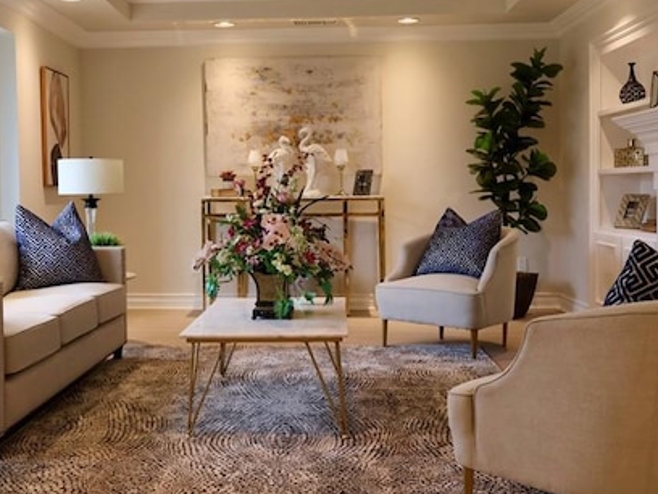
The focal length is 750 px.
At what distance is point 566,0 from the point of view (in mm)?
5410

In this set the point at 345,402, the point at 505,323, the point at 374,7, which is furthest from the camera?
the point at 374,7

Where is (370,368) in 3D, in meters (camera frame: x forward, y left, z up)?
(4.26, -0.23, -0.68)

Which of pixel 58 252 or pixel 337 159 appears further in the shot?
pixel 337 159

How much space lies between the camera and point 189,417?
323 cm

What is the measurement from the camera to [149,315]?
6120mm

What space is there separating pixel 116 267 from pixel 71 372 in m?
1.02

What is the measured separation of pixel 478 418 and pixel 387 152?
432 cm

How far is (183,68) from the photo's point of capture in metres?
6.30

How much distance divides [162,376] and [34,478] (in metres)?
1.44

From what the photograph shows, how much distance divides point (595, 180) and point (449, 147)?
1.26 metres

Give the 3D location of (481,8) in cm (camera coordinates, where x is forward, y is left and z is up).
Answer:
(575, -115, 181)

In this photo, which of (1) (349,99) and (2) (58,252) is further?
(1) (349,99)

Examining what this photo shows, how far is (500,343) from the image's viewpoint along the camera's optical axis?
16.6 ft

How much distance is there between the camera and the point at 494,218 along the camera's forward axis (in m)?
4.88

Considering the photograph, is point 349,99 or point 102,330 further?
point 349,99

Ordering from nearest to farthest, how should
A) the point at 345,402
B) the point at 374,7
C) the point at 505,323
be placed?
the point at 345,402 → the point at 505,323 → the point at 374,7

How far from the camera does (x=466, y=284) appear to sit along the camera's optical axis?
458cm

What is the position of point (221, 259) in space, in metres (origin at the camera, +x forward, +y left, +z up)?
(3.38, 0.49, -0.05)

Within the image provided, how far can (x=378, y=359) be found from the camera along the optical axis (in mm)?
4516

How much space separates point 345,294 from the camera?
19.7 feet

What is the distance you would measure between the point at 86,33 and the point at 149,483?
15.0 feet

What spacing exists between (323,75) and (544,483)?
4.67 m
